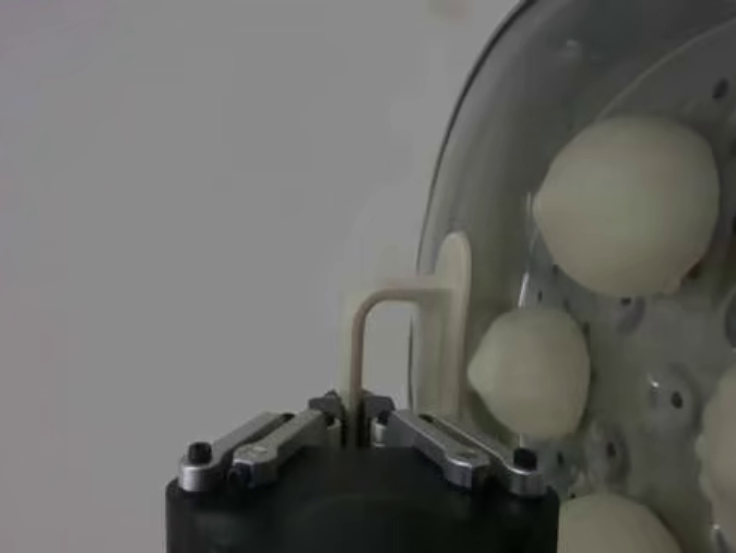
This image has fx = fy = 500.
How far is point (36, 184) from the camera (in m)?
0.468
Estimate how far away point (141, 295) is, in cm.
48.7
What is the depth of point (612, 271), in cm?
20.5
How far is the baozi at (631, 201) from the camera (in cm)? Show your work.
Physical size ≈ 7.5 cm
Edge pixels: (586, 289), (673, 122)
Size in the image = sqrt((673 - 586)^2 + (289 - 122)^2) = 188 px
Depth = focal length * physical size / size in the image = 500 * 7.5 / 188 = 19.9 cm
